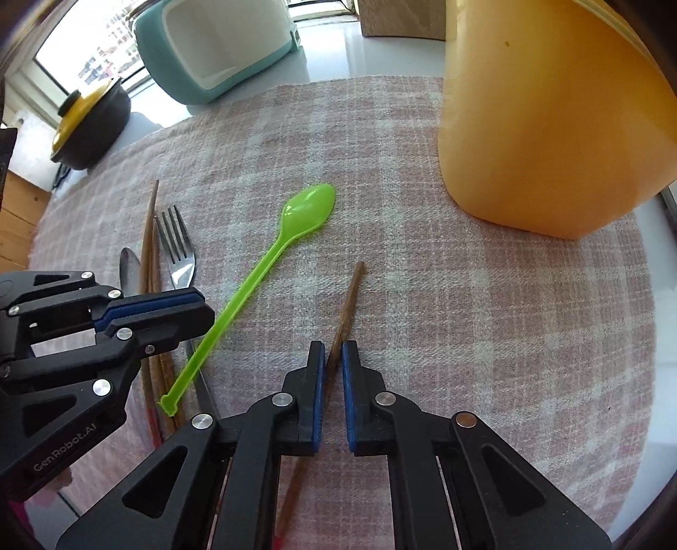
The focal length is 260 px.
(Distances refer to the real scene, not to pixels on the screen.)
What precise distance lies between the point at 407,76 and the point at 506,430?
0.272m

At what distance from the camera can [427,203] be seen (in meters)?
0.138

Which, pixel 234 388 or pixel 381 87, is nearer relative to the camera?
pixel 234 388

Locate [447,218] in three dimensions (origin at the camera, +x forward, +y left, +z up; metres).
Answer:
(0.135, -0.064, 0.036)

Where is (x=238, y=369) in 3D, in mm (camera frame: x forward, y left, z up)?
(132, 53, -49)

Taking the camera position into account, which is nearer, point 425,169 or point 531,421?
point 531,421

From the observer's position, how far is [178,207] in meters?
0.168

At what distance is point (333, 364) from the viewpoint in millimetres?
125

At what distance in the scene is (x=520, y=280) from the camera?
4.69 inches

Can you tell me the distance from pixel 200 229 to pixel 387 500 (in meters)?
0.202

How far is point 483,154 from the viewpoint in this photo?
0.087 meters

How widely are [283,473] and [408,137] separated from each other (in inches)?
8.72

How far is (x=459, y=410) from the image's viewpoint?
109 mm

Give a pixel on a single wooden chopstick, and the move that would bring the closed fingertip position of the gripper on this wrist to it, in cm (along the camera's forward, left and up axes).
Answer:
(348, 300), offset (0.2, -0.6, 2.7)

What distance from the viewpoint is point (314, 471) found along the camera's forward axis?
0.367 feet

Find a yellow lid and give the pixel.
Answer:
(75,114)

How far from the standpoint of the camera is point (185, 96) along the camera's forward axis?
0.534 ft

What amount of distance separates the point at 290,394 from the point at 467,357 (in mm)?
89

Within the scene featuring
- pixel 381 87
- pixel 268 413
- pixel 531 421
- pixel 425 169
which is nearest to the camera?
pixel 268 413
